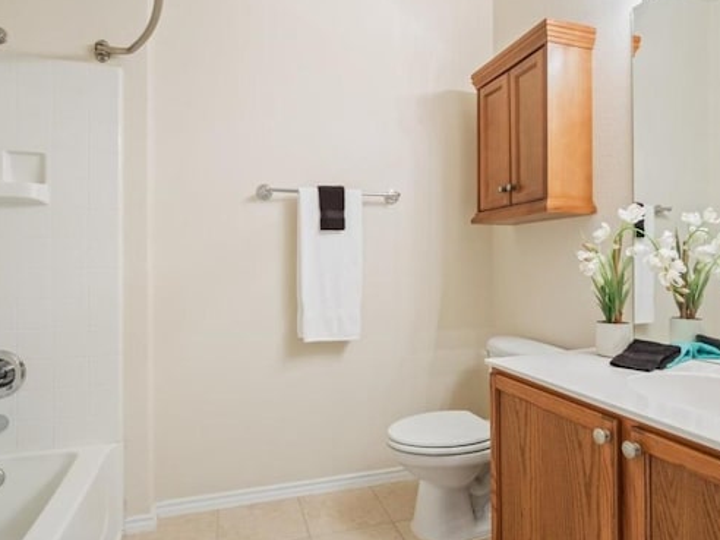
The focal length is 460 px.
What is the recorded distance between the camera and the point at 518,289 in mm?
2198

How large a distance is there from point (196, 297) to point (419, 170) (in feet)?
4.07

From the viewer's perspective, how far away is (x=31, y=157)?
1841 millimetres

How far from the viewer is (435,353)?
238 cm

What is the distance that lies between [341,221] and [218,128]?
2.26 feet

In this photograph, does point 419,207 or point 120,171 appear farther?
point 419,207

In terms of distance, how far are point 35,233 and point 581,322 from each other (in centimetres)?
217

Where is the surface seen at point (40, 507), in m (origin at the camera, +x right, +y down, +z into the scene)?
(-1.14, 0.85, 1.71)

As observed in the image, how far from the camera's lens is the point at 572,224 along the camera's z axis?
6.02 feet

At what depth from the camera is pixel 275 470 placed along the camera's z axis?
217 cm

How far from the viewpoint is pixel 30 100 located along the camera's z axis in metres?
1.83

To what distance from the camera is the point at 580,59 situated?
5.39ft

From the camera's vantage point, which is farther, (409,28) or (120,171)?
(409,28)

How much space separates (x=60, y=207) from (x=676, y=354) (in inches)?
87.3

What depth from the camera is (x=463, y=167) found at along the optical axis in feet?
7.90

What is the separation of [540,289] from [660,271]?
0.67 metres

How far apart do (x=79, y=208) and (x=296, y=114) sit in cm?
99

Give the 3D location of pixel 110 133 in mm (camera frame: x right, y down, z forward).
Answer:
(-989, -543, 1892)

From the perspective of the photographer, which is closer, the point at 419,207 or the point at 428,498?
the point at 428,498

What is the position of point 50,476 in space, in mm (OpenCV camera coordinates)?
(-1141, 765, 1772)

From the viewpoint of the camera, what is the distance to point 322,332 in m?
2.12
